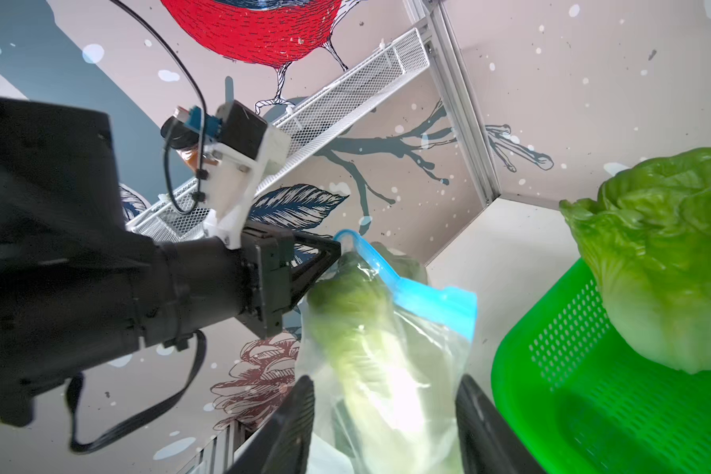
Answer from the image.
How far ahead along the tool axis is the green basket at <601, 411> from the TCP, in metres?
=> 0.107 metres
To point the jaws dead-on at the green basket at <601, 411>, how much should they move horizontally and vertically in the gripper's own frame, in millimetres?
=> right 221 millimetres, down 182 millimetres
